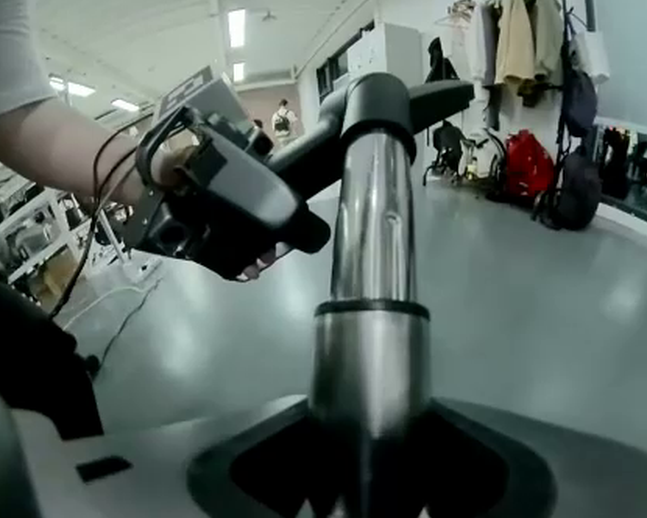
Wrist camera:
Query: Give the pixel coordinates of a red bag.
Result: (527, 166)
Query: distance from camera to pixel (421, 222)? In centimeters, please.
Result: 122 cm
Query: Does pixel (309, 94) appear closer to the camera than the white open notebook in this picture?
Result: I can't find the white open notebook in this picture.
